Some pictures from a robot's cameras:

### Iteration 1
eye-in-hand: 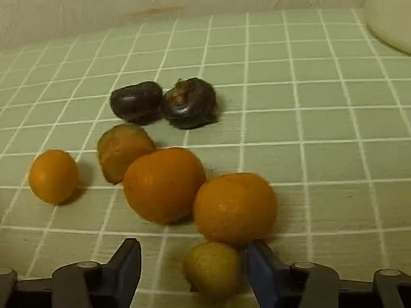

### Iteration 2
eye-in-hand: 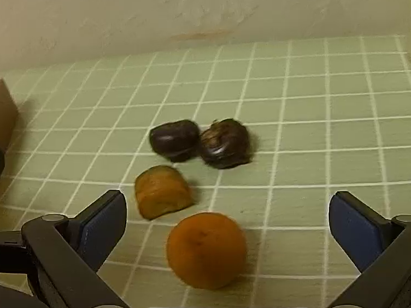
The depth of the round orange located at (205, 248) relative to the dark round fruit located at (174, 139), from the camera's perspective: closer.
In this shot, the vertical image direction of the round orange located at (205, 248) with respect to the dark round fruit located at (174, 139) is down.
